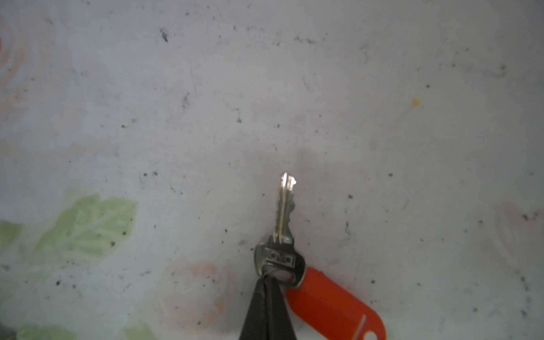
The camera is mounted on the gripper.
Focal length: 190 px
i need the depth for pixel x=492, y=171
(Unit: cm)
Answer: 9.9
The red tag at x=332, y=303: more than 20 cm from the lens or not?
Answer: No.
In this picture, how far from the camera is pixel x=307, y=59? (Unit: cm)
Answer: 9.3
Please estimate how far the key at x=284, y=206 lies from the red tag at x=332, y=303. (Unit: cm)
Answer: 4.9
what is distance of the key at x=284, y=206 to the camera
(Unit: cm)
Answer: 9.7
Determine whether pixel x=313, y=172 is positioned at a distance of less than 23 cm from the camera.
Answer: Yes.
